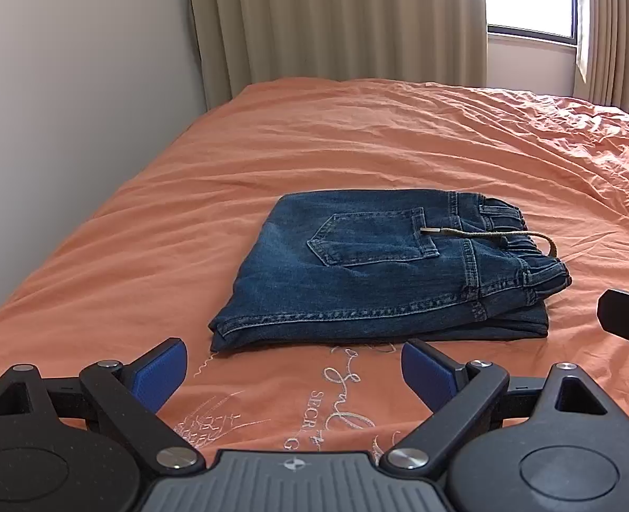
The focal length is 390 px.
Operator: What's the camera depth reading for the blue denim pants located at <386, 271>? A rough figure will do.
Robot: Around 336 millimetres.
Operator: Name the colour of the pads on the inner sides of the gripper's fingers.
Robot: The pads on the gripper's fingers are dark blue.
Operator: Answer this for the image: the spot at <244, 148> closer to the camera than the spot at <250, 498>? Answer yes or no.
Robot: No.
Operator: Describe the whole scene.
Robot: A folded pair of blue jeans with a drawstring lies on a wrinkled orange bedsheet in a bedroom. Beige curtains, pale walls and part of a bright window are in the background. A black two-fingered gripper reaches in from the bottom of the view.
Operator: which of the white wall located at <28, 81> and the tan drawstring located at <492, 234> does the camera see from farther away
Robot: The white wall.
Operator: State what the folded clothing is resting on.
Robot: The folded jeans are resting on a bed covered with a wrinkled sheet.
